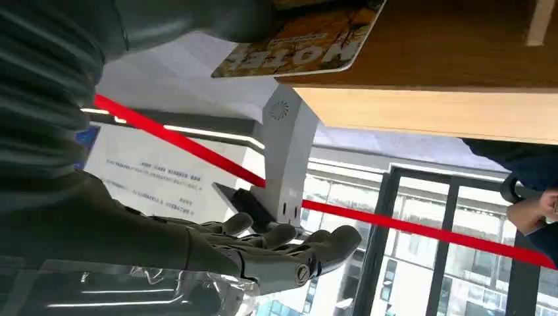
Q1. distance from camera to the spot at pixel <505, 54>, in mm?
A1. 95

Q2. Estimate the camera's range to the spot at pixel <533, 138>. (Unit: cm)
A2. 41.5

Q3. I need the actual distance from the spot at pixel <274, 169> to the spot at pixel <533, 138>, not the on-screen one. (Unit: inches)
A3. 35.0

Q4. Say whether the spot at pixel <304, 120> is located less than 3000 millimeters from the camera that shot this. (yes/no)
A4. yes

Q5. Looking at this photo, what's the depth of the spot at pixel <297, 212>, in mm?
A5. 1275

